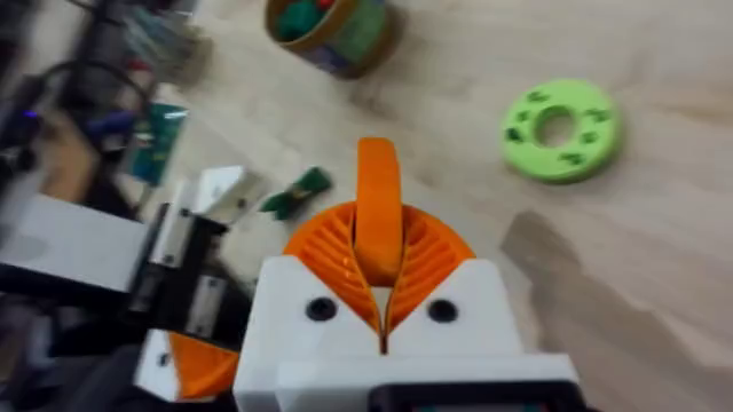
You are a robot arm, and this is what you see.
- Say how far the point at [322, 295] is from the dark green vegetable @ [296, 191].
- about 0.371 metres
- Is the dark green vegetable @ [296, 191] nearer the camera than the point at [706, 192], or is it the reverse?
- the point at [706, 192]
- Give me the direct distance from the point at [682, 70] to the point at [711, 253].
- about 0.141 metres
